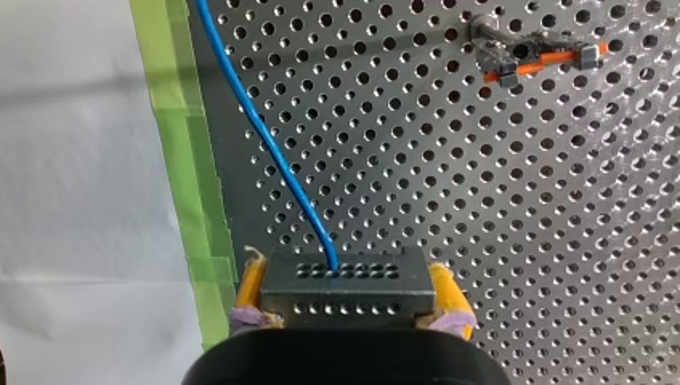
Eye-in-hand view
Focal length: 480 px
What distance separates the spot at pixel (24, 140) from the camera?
Around 40.0cm.
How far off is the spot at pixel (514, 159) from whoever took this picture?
Around 34.1cm.
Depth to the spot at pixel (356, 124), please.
Around 35.0cm.
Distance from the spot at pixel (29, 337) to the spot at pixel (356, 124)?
Around 42.1cm.
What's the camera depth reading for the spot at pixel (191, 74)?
Around 34.9cm.
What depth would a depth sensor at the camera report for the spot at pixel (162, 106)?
Around 36.2cm.
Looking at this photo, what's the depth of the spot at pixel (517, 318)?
Around 39.4cm.
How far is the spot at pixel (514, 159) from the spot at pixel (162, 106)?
Around 25.9cm.
